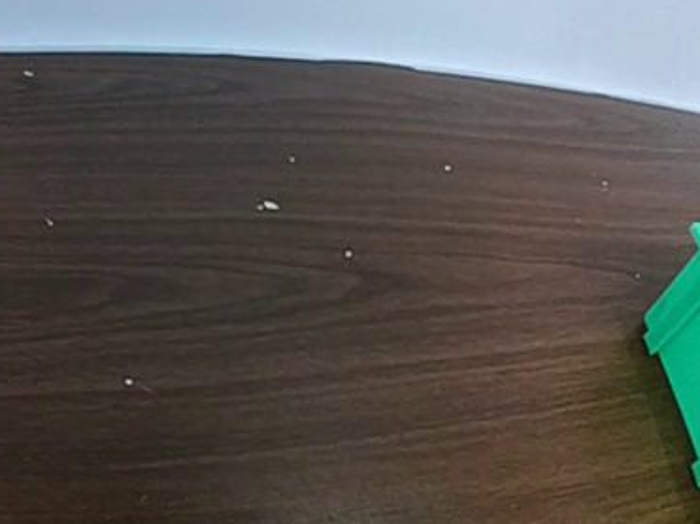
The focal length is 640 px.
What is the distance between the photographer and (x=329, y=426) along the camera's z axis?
28.2 cm

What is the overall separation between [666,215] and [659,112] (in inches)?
7.82

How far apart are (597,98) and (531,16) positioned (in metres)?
0.111

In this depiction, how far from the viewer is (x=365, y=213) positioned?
385 millimetres

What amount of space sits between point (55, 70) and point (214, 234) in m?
0.201

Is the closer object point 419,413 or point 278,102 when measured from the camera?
point 419,413

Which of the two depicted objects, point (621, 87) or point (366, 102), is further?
point (621, 87)

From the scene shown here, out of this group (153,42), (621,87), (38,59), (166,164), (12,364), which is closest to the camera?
(12,364)

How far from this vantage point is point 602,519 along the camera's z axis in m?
0.278

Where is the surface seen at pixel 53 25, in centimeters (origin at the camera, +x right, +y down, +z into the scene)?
(-23.6, -19.0, 44.6)

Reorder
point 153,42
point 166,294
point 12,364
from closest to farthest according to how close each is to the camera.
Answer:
point 12,364 → point 166,294 → point 153,42

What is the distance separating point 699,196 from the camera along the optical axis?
0.515m

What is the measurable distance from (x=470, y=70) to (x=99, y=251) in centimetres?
40.4

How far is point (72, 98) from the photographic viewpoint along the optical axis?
39.6 centimetres

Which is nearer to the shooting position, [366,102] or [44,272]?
[44,272]

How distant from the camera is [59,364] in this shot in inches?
10.46

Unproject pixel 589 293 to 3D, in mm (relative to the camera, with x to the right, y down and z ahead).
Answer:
(154, 20, 388)

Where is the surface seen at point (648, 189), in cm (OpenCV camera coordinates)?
(25.4, -6.1, 49.9)

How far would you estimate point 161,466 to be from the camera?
9.77 inches

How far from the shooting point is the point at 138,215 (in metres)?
0.339

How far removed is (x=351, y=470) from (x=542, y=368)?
0.422 feet

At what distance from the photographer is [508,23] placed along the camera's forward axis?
21.74 inches

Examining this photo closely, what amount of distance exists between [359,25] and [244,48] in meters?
0.101
